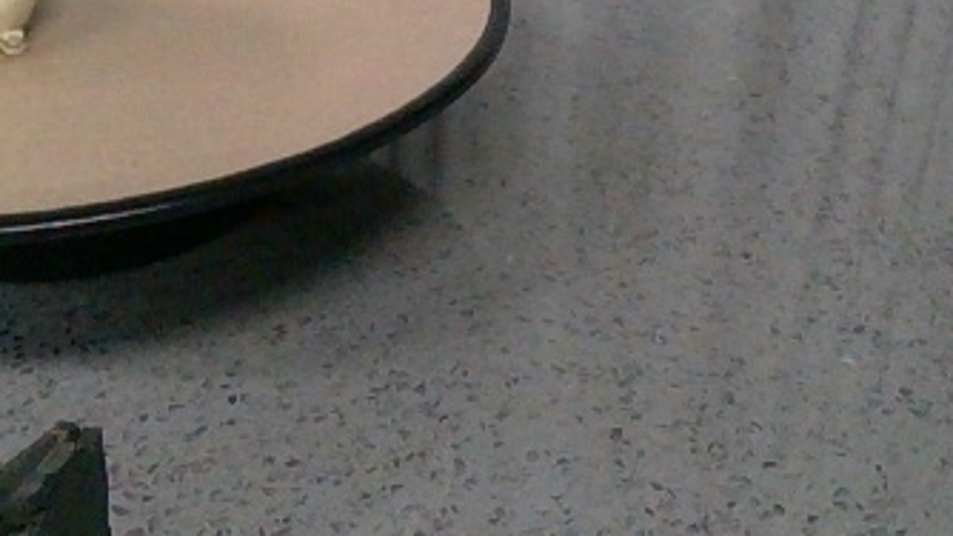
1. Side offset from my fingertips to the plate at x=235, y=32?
Left: 7.0 cm.
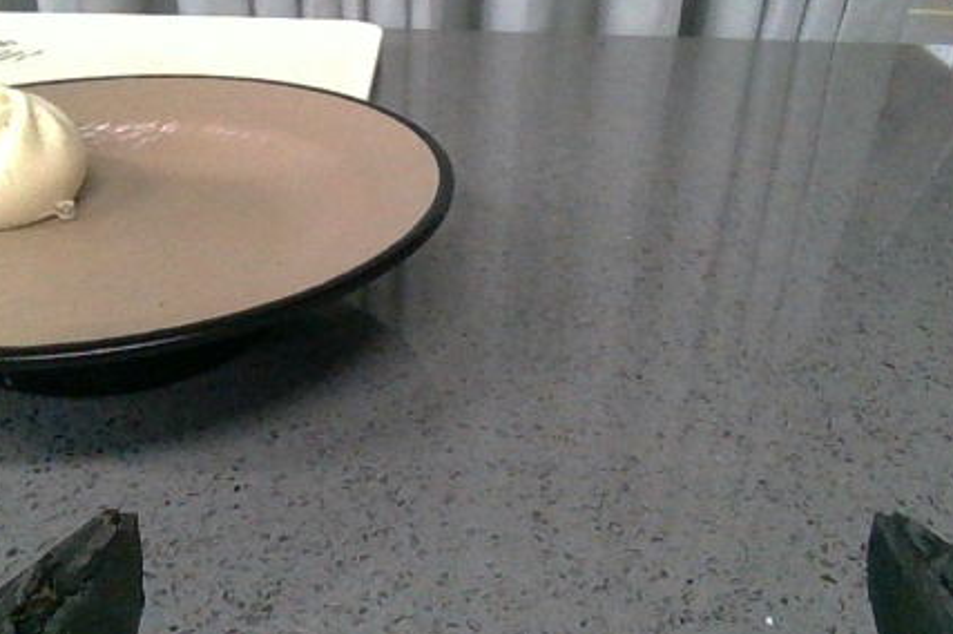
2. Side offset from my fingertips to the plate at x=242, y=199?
Left: 7.1 cm.
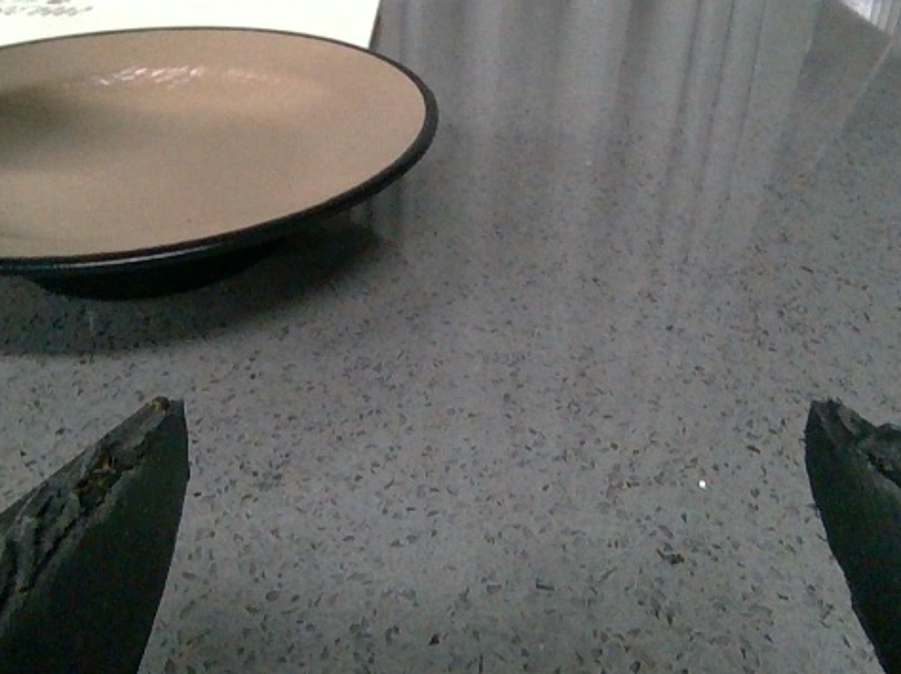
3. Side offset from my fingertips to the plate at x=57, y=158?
Left: 15.2 cm.
